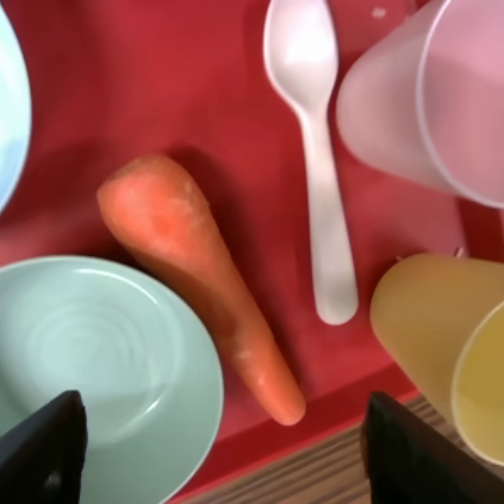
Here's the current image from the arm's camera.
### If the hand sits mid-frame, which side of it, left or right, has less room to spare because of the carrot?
left

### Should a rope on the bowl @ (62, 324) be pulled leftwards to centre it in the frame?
no

